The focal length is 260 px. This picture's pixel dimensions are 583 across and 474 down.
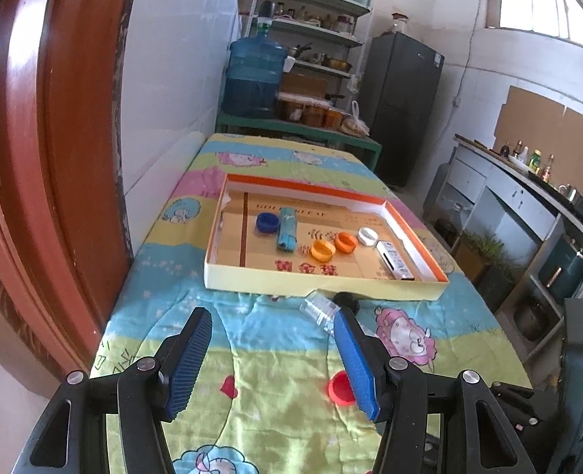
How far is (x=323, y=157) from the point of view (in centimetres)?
76.1

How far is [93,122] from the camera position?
13.5cm

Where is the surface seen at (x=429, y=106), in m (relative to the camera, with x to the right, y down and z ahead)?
(1.302, -1.220, 1.947)

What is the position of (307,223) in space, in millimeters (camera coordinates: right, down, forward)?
(24, -20, 388)

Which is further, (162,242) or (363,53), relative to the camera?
(363,53)

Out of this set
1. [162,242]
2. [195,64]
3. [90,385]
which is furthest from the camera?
[195,64]

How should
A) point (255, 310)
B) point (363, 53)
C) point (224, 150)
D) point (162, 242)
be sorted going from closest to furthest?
point (255, 310), point (162, 242), point (224, 150), point (363, 53)

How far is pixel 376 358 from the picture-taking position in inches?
3.19

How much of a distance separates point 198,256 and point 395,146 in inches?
92.32

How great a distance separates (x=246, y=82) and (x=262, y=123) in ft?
0.698

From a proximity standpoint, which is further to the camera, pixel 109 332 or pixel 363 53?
pixel 363 53

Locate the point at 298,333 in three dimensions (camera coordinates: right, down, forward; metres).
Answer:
(0.007, 0.089, 0.227)

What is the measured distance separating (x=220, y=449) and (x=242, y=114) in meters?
1.196

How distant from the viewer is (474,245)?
1.234 m

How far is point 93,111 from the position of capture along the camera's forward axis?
0.130m

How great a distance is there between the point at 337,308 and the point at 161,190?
28.7 cm

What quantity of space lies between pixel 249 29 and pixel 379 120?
1366 millimetres

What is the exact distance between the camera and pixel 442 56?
1.609m

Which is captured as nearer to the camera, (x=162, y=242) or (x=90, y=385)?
(x=90, y=385)

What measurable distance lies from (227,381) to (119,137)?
0.226 metres

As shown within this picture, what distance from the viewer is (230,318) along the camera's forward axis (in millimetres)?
224

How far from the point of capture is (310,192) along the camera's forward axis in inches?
17.75

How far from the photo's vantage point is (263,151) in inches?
26.77
